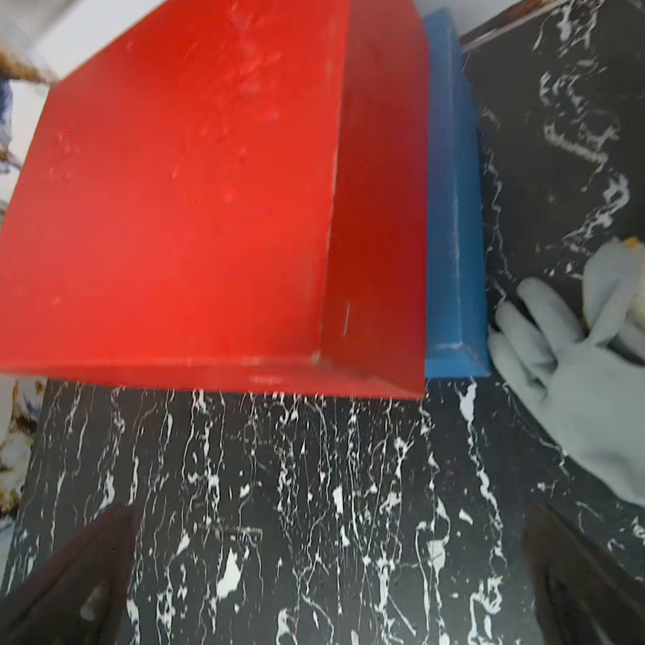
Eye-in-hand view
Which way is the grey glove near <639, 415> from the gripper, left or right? In this image, the grey glove near <639, 415> sits on the gripper's right.
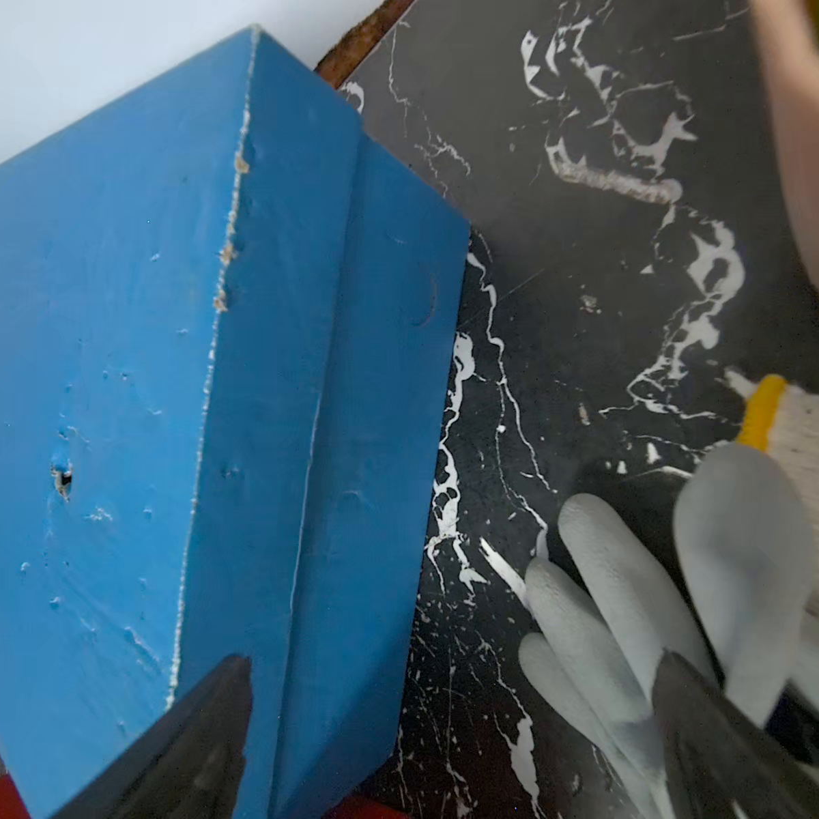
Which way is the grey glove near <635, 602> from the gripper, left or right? In this image, the grey glove near <635, 602> sits on the gripper's right.
